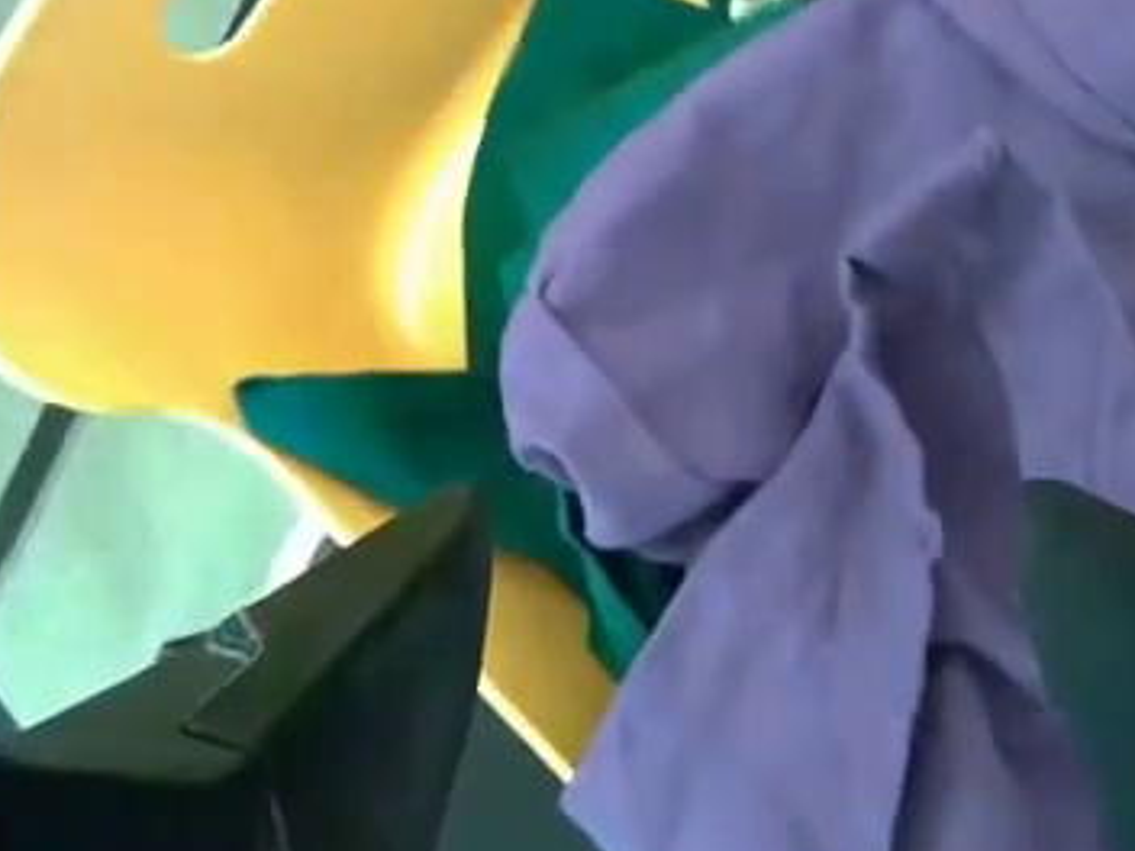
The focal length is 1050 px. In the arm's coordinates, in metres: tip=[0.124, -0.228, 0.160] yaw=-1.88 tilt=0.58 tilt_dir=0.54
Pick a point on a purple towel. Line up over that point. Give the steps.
Purple towel: pixel (1010, 265)
Spot straight below the gripper: (907, 495)
Offset right in the image ~ 0.015 m
Offset up in the image ~ 0.033 m
Image right, in the arm's axes = (cos(yaw), sin(yaw)) = (cos(-1.88), sin(-1.88)) = (-0.304, -0.953)
Image up, in the arm's axes = (-sin(yaw), cos(yaw)) = (0.953, -0.304)
Move = offset right * image right + offset up * image up = 0.015 * (-0.304, -0.953) + 0.033 * (0.953, -0.304) = (0.027, -0.024) m
Goal = tip + move = (0.124, -0.228) + (0.027, -0.024) = (0.151, -0.252) m
Distance to move = sqrt(0.027**2 + (-0.024)**2) = 0.036 m
Lined up before moving (within 0.02 m)? 0.036 >= 0.02, so no
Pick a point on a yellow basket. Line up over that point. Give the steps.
Yellow basket: pixel (137, 143)
Spot straight below the gripper: (907, 495)
Offset right in the image ~ -0.160 m
Offset up in the image ~ 0.067 m
Image right, in the arm's axes = (cos(yaw), sin(yaw)) = (cos(-1.88), sin(-1.88)) = (-0.304, -0.953)
Image up, in the arm's axes = (-sin(yaw), cos(yaw)) = (0.953, -0.304)
Move = offset right * image right + offset up * image up = -0.160 * (-0.304, -0.953) + 0.067 * (0.953, -0.304) = (0.112, 0.132) m
Goal = tip + move = (0.124, -0.228) + (0.112, 0.132) = (0.236, -0.096) m
Distance to move = sqrt(0.112**2 + 0.132**2) = 0.173 m
Lined up before moving (within 0.02 m)? 0.173 >= 0.02, so no
